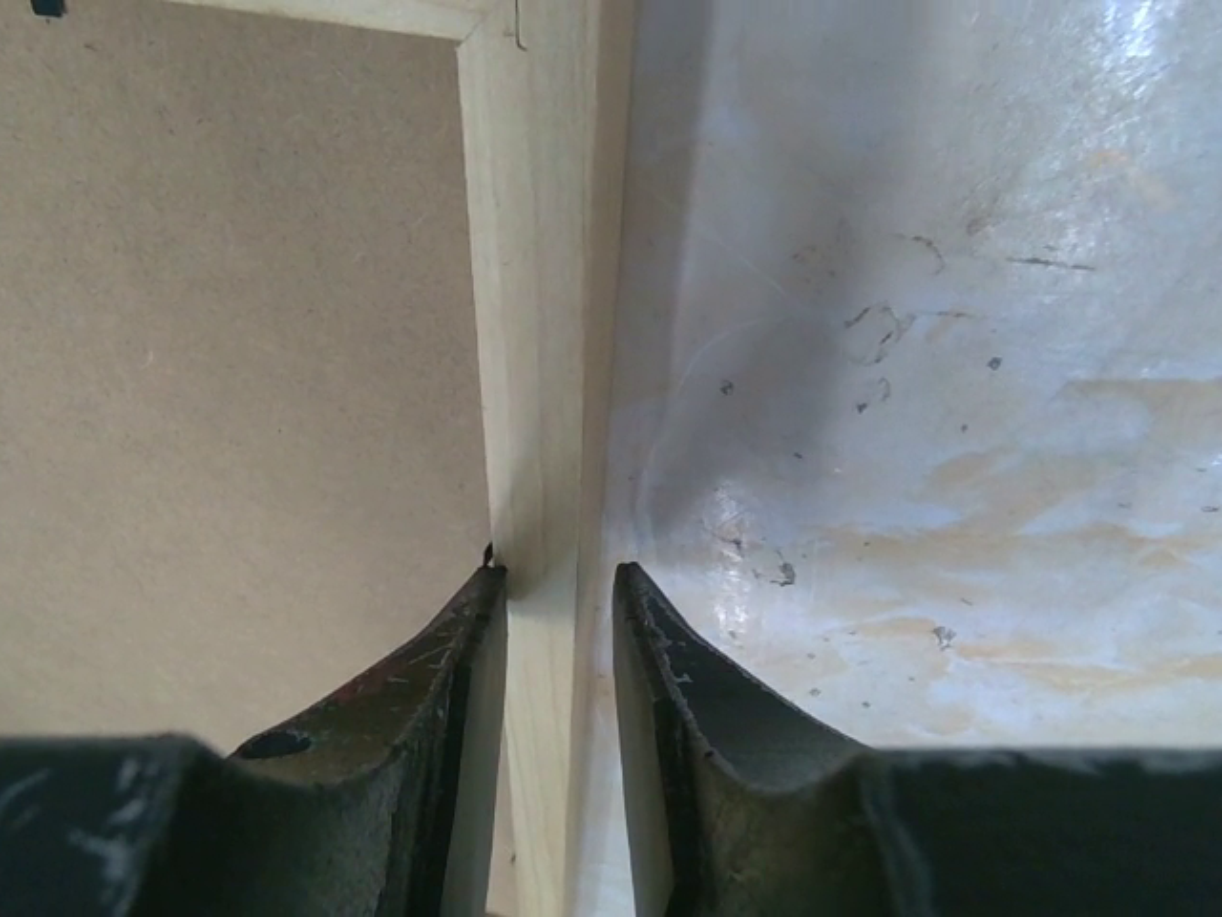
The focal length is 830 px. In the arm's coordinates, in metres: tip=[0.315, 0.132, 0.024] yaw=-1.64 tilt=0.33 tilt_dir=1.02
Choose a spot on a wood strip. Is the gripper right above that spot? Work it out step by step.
Wood strip: pixel (545, 58)
Going straight down, the gripper lands at: (569, 558)
Offset right in the image ≈ -0.003 m
Offset up in the image ≈ 0.086 m
Image right, in the arm's axes = (cos(yaw), sin(yaw)) = (cos(-1.64), sin(-1.64)) = (-0.069, -0.998)
Image up, in the arm's axes = (-sin(yaw), cos(yaw)) = (0.998, -0.069)
Move = offset right × image right + offset up × image up = -0.003 × (-0.069, -0.998) + 0.086 × (0.998, -0.069) = (0.086, -0.003) m
New position = tip + move = (0.315, 0.132) + (0.086, -0.003) = (0.401, 0.129) m
Distance to move = √(0.086² + (-0.003)²) = 0.086 m
Lined up (within 0.02 m)? 0.086 ≥ 0.02, so no
